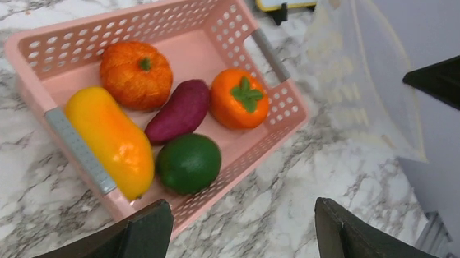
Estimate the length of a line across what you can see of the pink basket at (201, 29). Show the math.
Physical size ≈ 20.8 cm
Edges: (106, 13), (234, 185)
Apparent size = sqrt((234 - 106)^2 + (185 - 13)^2) = 214 px
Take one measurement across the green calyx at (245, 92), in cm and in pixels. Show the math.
Physical size ≈ 3.3 cm
Edges: (239, 86), (257, 104)
Apparent size = sqrt((257 - 239)^2 + (104 - 86)^2) = 25 px
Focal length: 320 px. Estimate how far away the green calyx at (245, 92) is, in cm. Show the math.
Distance from the camera = focal length * physical size / apparent size = 320 * 3.3 / 25 = 42.2 cm
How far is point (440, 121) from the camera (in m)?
0.718
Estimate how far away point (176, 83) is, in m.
0.431
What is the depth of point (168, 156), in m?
0.343
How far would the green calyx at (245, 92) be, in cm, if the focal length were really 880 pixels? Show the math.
Distance from the camera = focal length * physical size / apparent size = 880 * 3.3 / 25 = 116.2 cm
